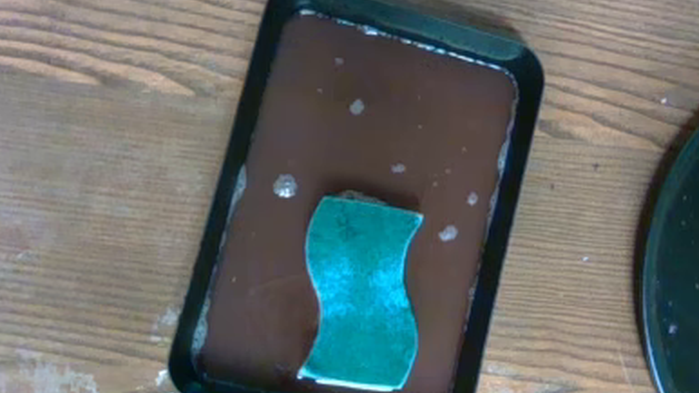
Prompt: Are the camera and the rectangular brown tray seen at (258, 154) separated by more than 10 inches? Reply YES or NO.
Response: YES

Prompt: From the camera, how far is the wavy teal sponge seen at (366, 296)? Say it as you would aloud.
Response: Fifteen inches

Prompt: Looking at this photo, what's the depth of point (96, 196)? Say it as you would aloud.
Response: Sixteen inches

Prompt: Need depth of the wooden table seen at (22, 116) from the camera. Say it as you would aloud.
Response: Sixteen inches

